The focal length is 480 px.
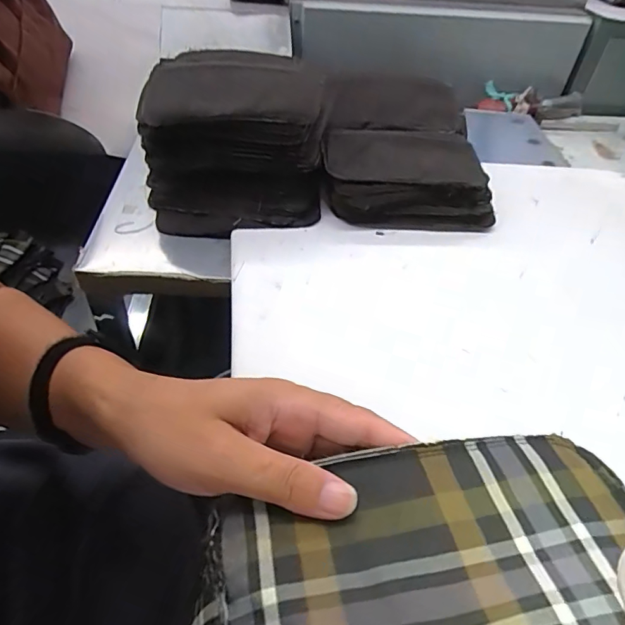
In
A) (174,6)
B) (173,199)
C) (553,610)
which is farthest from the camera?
(174,6)

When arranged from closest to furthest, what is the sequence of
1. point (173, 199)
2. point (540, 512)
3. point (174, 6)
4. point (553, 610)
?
point (553, 610), point (540, 512), point (173, 199), point (174, 6)

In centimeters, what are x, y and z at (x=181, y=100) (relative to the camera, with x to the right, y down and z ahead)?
(-14.3, -23.1, 52.6)

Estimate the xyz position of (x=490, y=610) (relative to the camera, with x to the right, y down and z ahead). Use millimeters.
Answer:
(70, 117, 189)

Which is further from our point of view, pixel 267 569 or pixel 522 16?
pixel 522 16

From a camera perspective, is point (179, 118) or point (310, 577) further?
point (179, 118)

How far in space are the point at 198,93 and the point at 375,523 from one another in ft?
1.593

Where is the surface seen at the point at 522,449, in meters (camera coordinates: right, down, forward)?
(0.107, 0.070, 0.246)

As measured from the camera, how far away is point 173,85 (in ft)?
1.781

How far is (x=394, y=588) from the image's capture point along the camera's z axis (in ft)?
0.651

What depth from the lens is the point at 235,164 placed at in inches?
21.55

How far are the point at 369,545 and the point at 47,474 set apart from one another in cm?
36.5

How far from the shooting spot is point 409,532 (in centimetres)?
21.6

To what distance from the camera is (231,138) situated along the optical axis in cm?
52.5

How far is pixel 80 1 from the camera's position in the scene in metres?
0.969

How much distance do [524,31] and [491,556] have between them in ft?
3.913

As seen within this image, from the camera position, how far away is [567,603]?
0.189m

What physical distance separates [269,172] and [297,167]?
0.032m

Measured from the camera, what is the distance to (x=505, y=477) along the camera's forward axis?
0.233m

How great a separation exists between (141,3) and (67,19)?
15.8cm

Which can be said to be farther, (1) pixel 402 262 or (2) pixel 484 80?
(2) pixel 484 80

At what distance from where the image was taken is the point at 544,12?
3.533ft

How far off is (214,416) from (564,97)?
117.3 centimetres
